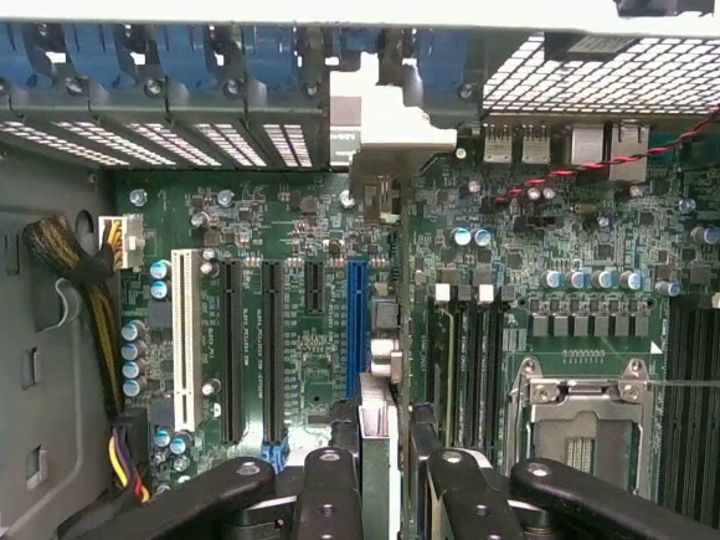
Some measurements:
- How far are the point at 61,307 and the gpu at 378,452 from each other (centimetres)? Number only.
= 14.5
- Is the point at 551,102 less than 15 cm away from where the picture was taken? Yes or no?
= No
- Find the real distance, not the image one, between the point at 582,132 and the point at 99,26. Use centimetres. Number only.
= 18.5
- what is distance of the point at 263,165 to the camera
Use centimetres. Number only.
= 21.7
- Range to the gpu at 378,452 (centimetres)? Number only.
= 12.6
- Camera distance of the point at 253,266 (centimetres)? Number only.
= 23.5
